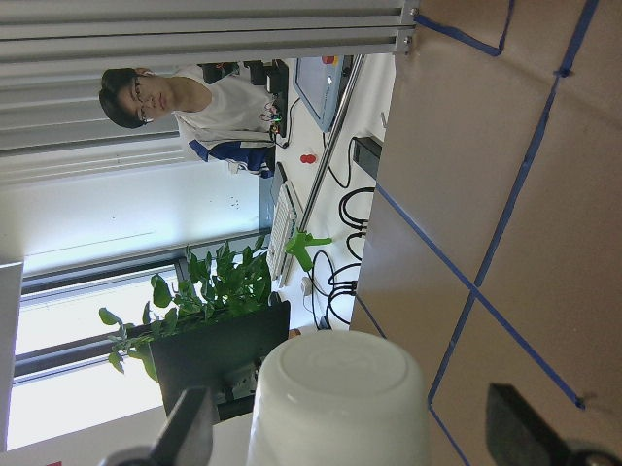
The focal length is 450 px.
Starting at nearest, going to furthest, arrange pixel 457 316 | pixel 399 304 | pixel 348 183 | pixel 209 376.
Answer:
1. pixel 457 316
2. pixel 399 304
3. pixel 348 183
4. pixel 209 376

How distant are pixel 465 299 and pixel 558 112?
0.25 meters

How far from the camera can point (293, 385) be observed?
137mm

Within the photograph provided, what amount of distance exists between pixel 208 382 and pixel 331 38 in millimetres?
882

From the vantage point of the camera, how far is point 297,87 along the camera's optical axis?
103.4cm

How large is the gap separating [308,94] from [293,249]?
0.35 m

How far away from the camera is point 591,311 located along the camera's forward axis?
39.2 centimetres

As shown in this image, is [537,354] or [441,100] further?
[441,100]

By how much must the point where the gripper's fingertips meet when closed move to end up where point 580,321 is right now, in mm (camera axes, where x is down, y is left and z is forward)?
(22, -227, 243)

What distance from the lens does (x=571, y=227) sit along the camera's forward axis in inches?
15.49

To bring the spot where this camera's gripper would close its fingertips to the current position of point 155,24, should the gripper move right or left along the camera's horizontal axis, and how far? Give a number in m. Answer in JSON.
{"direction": "left", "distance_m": 0.158}

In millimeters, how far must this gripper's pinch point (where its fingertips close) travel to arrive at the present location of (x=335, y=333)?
22

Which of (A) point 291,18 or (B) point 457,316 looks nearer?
(A) point 291,18

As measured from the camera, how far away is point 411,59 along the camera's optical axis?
55.2 centimetres

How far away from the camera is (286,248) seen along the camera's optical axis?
1073mm

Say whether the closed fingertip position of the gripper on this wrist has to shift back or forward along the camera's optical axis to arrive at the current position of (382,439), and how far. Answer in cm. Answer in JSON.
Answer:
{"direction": "back", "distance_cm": 3.1}

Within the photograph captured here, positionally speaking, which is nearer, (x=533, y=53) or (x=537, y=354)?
(x=533, y=53)

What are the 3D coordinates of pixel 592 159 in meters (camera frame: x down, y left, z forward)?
(-0.059, -0.226, 0.364)

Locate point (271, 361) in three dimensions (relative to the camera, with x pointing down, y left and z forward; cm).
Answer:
(4.2, 1.4, 14.9)

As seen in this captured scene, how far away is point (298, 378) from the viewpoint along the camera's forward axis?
0.14 metres

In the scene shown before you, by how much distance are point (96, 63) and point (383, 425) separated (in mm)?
421

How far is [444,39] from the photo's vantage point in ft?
1.62

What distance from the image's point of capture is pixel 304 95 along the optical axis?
3.327 ft

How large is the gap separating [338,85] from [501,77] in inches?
17.87

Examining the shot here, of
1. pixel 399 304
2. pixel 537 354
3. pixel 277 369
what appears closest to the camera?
pixel 277 369

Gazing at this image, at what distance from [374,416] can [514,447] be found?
0.04 metres

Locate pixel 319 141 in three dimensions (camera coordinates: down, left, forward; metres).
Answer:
(-0.213, -0.014, 1.046)
